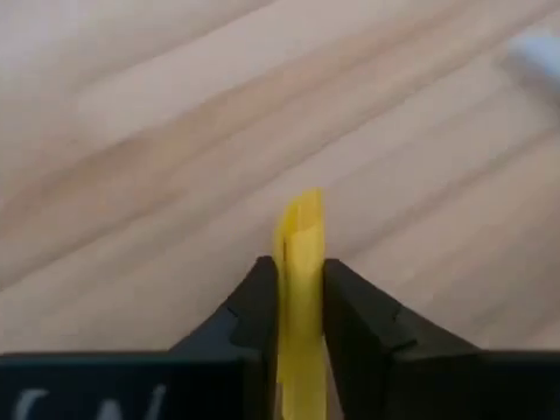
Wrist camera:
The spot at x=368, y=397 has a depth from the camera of 7.0 cm.
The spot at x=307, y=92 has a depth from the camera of 12.9 cm.
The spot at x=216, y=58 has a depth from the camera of 12.8 cm.
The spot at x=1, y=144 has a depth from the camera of 11.2 cm.
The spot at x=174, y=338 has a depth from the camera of 10.5 cm.
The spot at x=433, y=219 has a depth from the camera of 12.3 cm.
